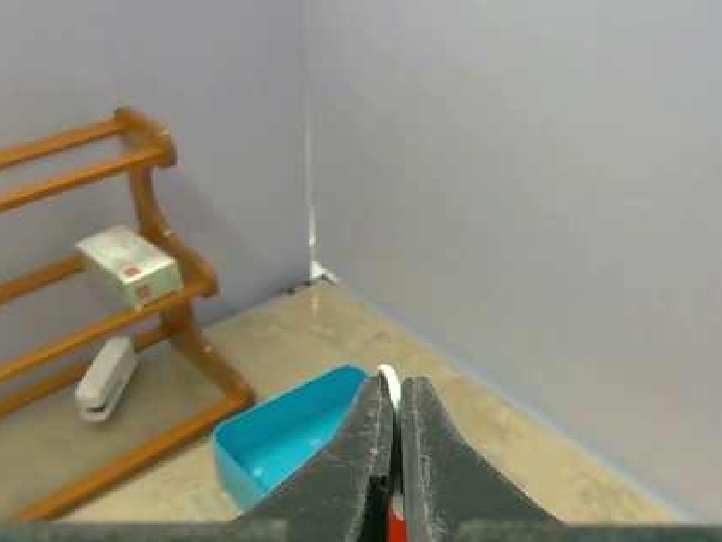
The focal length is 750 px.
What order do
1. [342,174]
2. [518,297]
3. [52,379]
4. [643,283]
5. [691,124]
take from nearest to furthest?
[691,124], [643,283], [518,297], [52,379], [342,174]

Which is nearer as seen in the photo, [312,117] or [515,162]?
[515,162]

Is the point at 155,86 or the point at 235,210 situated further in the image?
the point at 235,210

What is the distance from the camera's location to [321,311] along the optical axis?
1009 millimetres

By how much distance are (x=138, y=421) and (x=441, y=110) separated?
0.469m

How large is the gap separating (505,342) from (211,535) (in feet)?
2.692

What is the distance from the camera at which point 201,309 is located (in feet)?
3.290

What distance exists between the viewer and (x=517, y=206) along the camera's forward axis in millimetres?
751

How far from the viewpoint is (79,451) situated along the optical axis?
78.6 cm

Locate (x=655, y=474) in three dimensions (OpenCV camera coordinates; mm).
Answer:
(298, 205, 724)

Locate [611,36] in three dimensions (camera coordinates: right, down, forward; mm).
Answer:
(204, -190, 605)

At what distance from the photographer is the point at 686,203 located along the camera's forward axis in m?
0.601

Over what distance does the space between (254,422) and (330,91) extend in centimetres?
41.6

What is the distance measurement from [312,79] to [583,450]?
1.810ft

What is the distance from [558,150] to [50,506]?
0.584 metres

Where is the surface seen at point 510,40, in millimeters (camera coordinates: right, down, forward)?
(138, -211, 688)

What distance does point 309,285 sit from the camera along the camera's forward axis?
1086 millimetres

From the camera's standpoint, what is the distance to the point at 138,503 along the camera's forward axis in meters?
0.732

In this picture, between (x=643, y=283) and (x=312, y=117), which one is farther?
(x=312, y=117)

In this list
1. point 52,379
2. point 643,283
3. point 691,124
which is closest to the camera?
point 691,124

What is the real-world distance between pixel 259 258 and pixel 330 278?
106mm

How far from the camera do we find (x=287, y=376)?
0.892m

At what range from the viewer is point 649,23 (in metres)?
0.577
